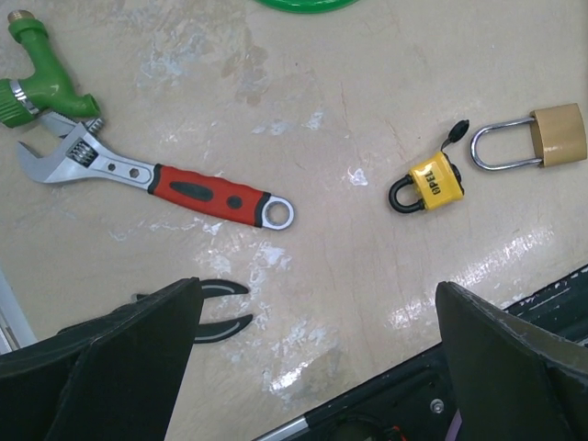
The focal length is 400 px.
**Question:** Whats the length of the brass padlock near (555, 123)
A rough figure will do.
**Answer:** Around 4 in.

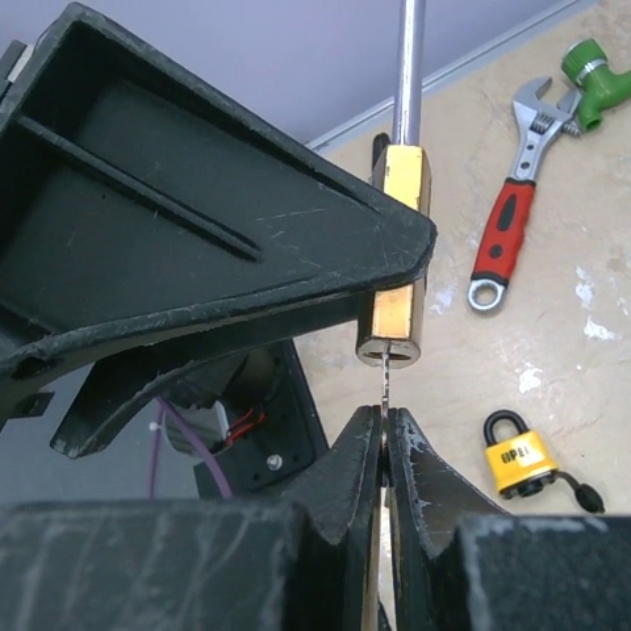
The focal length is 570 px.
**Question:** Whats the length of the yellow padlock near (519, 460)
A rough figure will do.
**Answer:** Around 3 in.

